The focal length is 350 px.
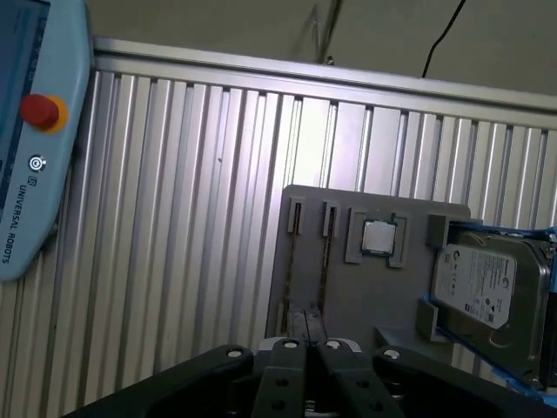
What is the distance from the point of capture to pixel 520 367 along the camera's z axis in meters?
0.238

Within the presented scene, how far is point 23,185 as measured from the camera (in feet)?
1.105

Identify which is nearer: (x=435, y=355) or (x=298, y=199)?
(x=298, y=199)

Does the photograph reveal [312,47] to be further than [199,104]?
Yes

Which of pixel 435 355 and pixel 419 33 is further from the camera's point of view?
pixel 419 33

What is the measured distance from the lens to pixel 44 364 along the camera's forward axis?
37.7 cm

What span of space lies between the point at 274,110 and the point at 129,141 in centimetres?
16.3

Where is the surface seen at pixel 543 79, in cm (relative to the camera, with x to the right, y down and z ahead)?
(85.0, -42.7, 109.4)

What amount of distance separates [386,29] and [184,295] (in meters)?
1.044

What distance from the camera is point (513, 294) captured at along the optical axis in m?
0.251

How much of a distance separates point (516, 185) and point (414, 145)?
0.406ft

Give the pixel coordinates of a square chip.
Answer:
(376, 235)

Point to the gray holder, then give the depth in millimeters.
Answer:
(348, 296), 373 millimeters

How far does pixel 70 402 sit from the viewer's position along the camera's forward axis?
1.238 ft

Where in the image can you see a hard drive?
[487, 291]

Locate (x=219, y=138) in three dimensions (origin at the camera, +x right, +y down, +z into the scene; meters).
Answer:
(-0.065, -0.082, 0.378)

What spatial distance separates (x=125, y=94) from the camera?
373 mm

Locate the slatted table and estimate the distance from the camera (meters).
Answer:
(174,261), 0.376 meters

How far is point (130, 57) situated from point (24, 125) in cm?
12.8

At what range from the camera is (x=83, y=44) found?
1.098 feet

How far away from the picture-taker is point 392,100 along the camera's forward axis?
37.7 centimetres
